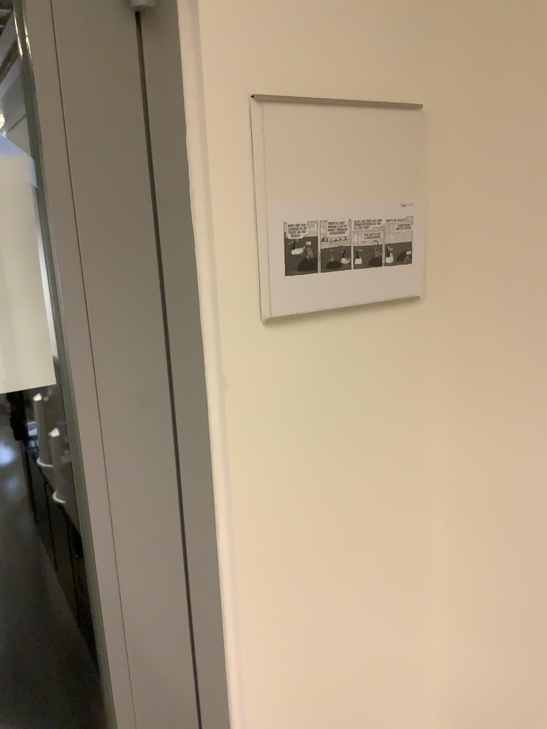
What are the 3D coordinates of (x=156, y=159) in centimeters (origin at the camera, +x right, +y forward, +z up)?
(-11, 56, 18)

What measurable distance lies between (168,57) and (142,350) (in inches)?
10.5

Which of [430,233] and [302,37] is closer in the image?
[302,37]

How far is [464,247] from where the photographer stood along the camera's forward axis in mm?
704

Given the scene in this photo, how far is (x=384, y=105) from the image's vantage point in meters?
0.65

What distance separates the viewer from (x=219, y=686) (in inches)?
28.1

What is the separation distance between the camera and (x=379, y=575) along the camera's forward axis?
0.78 m

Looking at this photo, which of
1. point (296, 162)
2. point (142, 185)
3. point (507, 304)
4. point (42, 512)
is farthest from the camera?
point (42, 512)

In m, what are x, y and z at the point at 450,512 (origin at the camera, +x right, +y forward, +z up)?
(0.23, 0.79, -0.20)

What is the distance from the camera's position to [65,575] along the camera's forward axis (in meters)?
2.61

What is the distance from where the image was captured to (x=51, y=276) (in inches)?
22.3

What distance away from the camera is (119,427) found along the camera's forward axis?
0.60 meters

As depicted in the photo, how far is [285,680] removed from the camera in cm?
74

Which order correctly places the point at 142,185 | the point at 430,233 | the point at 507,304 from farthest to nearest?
1. the point at 430,233
2. the point at 507,304
3. the point at 142,185

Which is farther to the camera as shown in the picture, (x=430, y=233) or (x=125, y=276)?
(x=430, y=233)

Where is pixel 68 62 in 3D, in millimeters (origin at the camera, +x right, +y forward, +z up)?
(-169, 506, 243)

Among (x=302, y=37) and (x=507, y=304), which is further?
(x=507, y=304)

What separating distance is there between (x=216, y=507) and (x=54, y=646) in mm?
2120

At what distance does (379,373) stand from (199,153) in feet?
1.07

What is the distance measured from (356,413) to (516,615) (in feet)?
0.99

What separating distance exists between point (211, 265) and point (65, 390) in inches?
7.6

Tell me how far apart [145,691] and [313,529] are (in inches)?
9.9

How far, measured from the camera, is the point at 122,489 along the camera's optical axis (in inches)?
23.9
